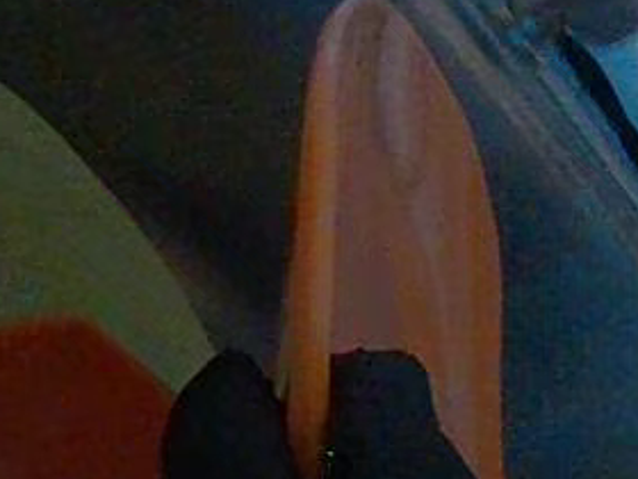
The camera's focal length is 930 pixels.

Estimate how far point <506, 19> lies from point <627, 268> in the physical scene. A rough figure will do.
~12 centimetres
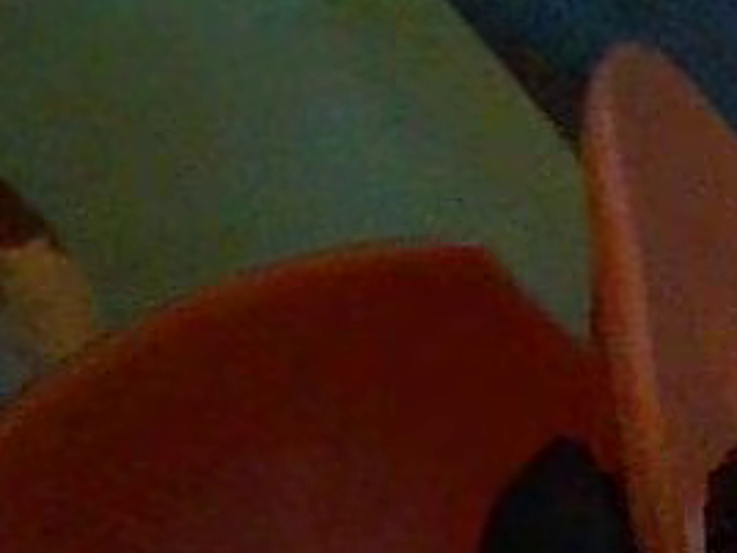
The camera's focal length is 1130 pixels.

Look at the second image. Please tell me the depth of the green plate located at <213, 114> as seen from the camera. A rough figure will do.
~26 centimetres
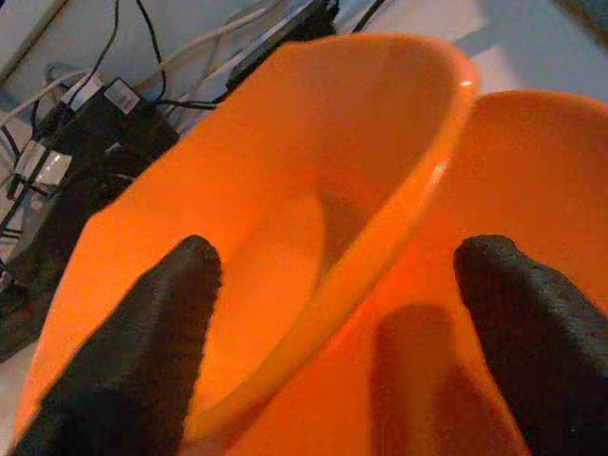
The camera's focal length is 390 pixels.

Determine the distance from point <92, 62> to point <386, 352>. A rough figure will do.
~53 centimetres
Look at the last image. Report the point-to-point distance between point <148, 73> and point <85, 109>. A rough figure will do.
~9 centimetres
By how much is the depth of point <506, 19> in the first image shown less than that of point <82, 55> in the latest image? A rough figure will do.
10 centimetres
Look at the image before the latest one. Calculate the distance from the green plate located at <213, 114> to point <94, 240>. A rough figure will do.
~4 centimetres
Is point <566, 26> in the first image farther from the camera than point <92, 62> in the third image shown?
No
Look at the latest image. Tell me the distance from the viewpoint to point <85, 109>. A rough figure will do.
~43 centimetres
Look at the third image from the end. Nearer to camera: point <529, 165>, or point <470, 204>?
Point <470, 204>
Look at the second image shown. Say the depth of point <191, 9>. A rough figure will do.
~26 centimetres
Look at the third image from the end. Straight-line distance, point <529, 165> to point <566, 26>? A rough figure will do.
~5 centimetres
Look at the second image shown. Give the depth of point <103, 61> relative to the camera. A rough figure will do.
~25 centimetres
